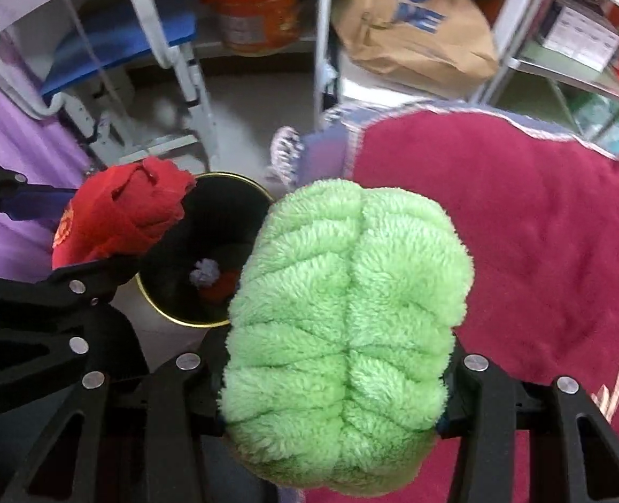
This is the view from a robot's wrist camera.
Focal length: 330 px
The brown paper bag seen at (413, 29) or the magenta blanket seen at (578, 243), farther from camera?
The brown paper bag.
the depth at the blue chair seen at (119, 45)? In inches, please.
16.9 inches.
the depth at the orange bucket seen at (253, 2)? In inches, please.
18.4 inches.
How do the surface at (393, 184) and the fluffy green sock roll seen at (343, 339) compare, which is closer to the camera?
The fluffy green sock roll seen at (343, 339).
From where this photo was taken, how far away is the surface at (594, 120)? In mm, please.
677 millimetres.
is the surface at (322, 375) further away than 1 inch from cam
Yes.
